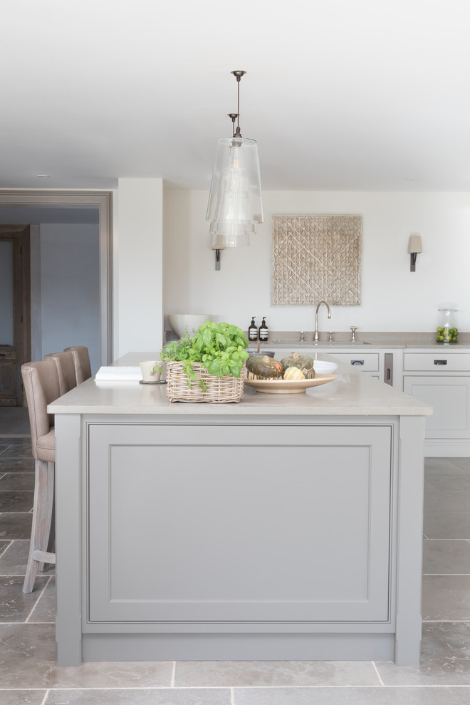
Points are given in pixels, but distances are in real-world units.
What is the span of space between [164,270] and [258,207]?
303 centimetres

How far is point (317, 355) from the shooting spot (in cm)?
443

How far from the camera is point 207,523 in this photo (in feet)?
7.66

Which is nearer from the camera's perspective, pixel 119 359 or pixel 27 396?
pixel 27 396

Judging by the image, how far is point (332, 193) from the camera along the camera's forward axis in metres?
6.20

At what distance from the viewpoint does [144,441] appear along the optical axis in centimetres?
231

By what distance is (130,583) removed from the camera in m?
2.33

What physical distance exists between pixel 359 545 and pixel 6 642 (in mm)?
1327

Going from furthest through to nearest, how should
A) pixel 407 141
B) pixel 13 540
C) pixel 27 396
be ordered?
pixel 407 141 > pixel 13 540 > pixel 27 396

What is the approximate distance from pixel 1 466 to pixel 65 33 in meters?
3.55

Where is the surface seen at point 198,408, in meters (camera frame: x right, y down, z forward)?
(-0.12, 0.19, 2.26)

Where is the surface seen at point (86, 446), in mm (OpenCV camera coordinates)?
(-501, 316, 2297)

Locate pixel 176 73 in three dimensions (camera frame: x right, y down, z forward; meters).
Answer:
(-0.27, -1.28, 3.13)

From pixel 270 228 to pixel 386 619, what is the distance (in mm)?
4386

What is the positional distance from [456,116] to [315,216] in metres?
2.44

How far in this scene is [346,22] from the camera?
257cm

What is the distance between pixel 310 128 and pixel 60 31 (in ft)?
5.69

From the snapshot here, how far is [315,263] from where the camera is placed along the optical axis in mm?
6211

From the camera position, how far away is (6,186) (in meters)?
6.01

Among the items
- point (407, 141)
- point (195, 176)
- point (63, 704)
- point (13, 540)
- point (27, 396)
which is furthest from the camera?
point (195, 176)

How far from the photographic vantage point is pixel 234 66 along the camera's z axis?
9.95 ft

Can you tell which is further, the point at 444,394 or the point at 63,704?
the point at 444,394

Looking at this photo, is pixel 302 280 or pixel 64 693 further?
pixel 302 280
